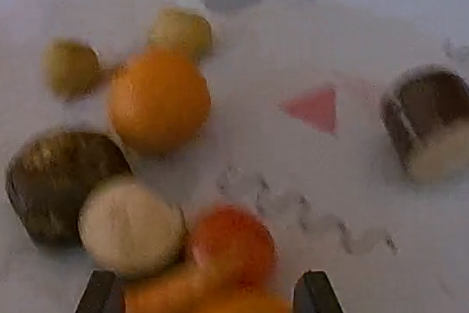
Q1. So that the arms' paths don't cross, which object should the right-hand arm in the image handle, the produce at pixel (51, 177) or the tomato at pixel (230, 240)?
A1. the tomato

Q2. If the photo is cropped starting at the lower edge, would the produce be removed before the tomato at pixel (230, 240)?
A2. no

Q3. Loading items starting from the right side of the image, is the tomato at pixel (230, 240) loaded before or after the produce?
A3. before

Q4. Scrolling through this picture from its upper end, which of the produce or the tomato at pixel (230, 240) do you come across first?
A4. the produce

